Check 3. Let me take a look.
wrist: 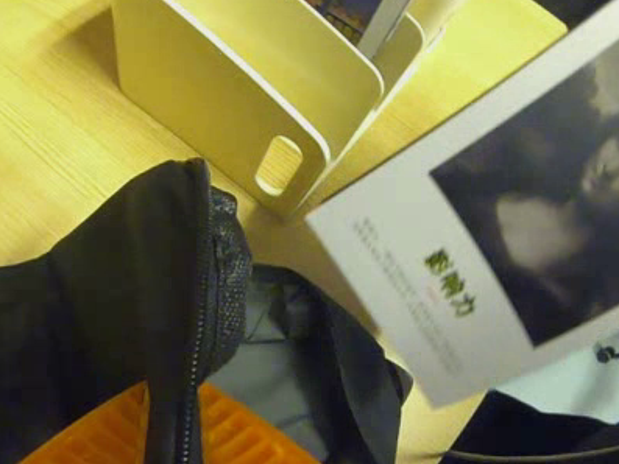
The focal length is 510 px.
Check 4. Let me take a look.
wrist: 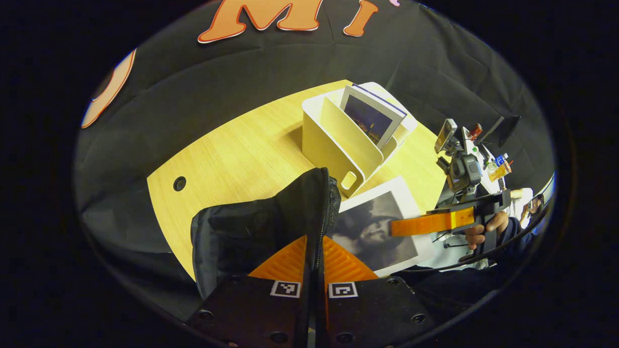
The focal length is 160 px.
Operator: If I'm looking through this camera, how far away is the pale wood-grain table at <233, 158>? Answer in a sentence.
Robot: The distance between the lens and the pale wood-grain table at <233, 158> is 0.479 m.
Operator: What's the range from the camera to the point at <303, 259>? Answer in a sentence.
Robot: Measured from the camera, the point at <303, 259> is 0.096 m away.
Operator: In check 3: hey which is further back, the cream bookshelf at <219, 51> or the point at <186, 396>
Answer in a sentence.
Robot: Comparing how far the cream bookshelf at <219, 51> and the point at <186, 396> are from the camera, the farther is the cream bookshelf at <219, 51>.
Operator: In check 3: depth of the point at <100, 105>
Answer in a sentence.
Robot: The point at <100, 105> appears at a camera distance of 0.436 m.
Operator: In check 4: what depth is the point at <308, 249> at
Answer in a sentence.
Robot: The point at <308, 249> lies at roughly 0.108 m from the camera.
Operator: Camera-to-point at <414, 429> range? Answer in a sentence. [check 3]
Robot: Along the camera's viewing axis, the point at <414, 429> is 0.427 m out.
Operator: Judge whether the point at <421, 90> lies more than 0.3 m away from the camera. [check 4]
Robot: Yes
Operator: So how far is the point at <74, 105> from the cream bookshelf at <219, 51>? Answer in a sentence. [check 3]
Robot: The actual distance between the point at <74, 105> and the cream bookshelf at <219, 51> is close to 0.206 m.
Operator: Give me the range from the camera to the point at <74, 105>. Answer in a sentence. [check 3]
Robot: Seen from the camera, the point at <74, 105> lies at a depth of 0.427 m.
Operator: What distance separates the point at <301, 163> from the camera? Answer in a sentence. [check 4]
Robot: The point at <301, 163> sits 0.491 m from the camera.
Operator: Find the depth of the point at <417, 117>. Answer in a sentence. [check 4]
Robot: The depth of the point at <417, 117> is 0.923 m.
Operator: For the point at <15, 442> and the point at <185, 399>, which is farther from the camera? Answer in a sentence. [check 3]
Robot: In terms of distance to the camera, between the point at <15, 442> and the point at <185, 399> the larger belongs to the point at <15, 442>.
